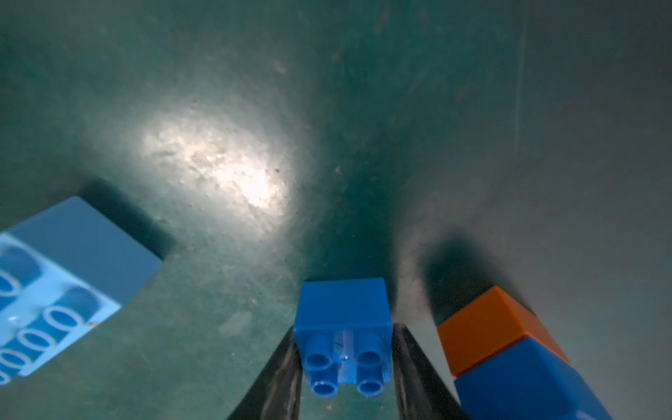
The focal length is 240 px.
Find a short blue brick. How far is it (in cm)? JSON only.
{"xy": [344, 321], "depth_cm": 7.7}
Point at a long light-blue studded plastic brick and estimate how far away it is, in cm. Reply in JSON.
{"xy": [75, 267], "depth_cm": 6.8}
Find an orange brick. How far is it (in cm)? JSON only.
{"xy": [493, 322], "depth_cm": 8.7}
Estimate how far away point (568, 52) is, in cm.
5.9
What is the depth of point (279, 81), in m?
0.06
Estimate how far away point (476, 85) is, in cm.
6.2
